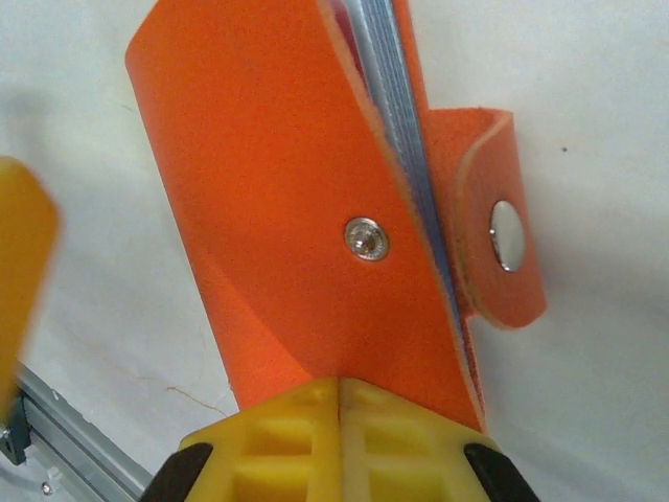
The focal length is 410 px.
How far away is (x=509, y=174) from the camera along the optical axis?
0.070 meters

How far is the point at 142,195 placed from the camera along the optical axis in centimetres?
13.3

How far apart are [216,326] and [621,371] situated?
90 mm

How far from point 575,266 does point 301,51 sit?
0.196 ft

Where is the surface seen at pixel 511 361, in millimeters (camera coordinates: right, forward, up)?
(37, 84, -23)

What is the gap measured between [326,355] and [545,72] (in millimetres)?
66

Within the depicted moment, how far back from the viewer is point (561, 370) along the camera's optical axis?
79 millimetres

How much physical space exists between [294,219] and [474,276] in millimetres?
34

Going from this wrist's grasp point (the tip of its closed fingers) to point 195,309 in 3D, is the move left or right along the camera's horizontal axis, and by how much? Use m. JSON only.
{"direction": "left", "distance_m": 0.047}

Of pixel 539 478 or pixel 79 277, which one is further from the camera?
pixel 79 277

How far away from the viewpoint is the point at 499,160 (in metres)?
0.068

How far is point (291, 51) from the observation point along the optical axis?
66 mm

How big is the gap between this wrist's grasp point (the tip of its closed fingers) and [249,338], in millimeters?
26

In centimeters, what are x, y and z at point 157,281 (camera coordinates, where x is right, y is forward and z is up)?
(-6.2, 14.4, -1.1)

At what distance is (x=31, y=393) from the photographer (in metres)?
0.252

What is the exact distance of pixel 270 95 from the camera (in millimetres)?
72

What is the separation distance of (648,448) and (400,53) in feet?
0.276

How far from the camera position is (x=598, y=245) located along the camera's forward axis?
7.0 cm

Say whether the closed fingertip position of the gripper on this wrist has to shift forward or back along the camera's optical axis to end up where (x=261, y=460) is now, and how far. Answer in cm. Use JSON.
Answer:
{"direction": "back", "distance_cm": 3.4}

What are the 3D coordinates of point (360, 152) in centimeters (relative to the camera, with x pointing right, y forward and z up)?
(0.4, 6.7, 1.6)

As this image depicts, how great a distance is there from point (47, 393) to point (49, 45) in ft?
0.643

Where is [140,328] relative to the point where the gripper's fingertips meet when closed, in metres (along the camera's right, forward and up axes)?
(-0.076, 0.065, 0.003)

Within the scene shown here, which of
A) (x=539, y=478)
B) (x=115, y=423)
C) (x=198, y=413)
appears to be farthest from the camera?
(x=115, y=423)

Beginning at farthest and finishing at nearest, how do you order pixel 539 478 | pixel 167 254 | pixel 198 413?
pixel 198 413 → pixel 167 254 → pixel 539 478

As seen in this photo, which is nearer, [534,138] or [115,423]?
[534,138]

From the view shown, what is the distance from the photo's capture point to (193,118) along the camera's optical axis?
84mm
